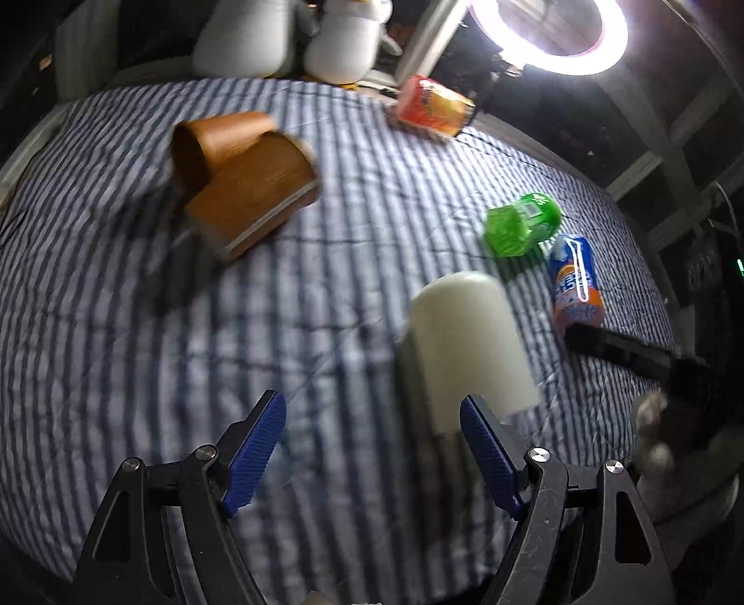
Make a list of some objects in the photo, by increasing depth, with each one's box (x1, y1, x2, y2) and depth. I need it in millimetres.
brown cup: [186, 132, 320, 261]; 161 mm
white cylindrical container: [410, 272, 540, 434]; 162 mm
brown cup: [171, 112, 276, 196]; 187 mm
blue orange soda can: [549, 235, 604, 334]; 261 mm
green plastic bottle: [484, 193, 562, 257]; 277 mm

